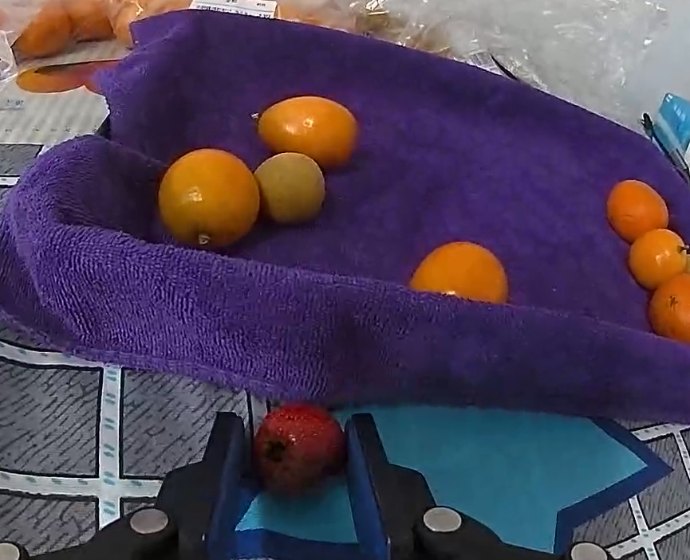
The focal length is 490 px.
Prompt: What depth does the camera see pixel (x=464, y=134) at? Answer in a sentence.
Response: It's 27.5 cm away.

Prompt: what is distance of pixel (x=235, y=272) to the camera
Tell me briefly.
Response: About 11.3 cm from the camera.

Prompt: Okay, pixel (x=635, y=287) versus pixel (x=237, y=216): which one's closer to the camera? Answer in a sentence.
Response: Pixel (x=237, y=216) is in front.

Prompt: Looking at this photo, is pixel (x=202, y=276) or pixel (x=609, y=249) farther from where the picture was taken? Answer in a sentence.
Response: Pixel (x=609, y=249) is the more distant one.

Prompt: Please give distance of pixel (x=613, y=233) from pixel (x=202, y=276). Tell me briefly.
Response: Just about 23.1 cm.

